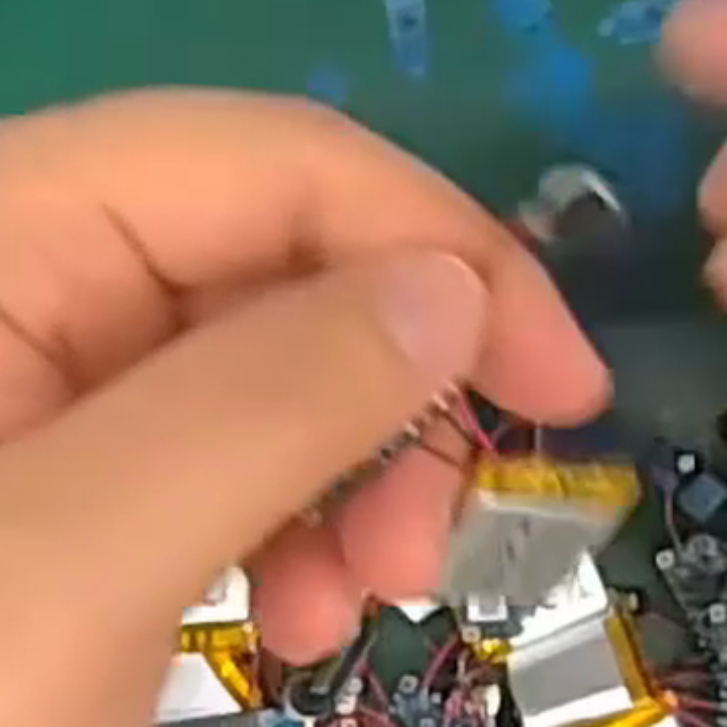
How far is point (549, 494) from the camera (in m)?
0.177
